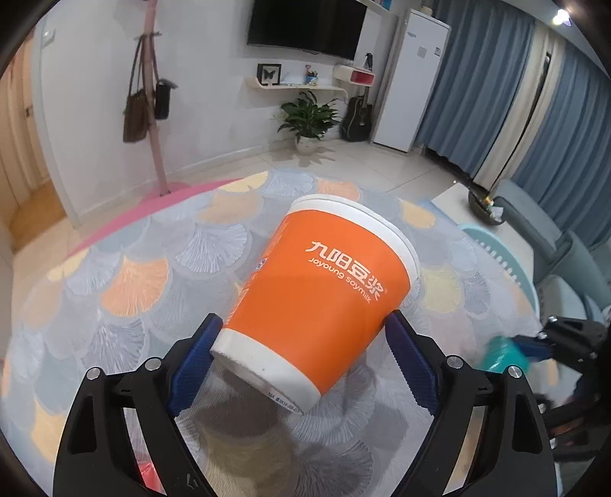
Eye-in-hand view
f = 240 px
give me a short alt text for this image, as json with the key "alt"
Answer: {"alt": "black gripper holding an orange and white paper cup above a patterned tablecloth in a living room"}
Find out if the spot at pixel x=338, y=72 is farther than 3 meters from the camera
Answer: no
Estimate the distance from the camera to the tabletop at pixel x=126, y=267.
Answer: The tabletop at pixel x=126, y=267 has a depth from the camera of 0.14 meters.
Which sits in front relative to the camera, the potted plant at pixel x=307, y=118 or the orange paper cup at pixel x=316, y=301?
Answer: Looking at the potted plant at pixel x=307, y=118 and the orange paper cup at pixel x=316, y=301, what sits nearer the lens is the orange paper cup.
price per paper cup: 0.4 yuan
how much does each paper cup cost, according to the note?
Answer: 0.4 yuan
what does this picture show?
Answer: a black gripper is holding a tilted orange and white paper cup over a table with a scalloped-pattern cloth in a living room.
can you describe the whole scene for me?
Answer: it's a wide-angle view of a bright home interior, with two dark gripper fingers around a printed paper cup in front of a patterned tablecloth. behind it there's a wall-mounted tv, a leafy potted plant, a guitar and a tall white cabinet or fridge. blue-grey curtains hang on the right, and bags hang from a pink stand on the left.
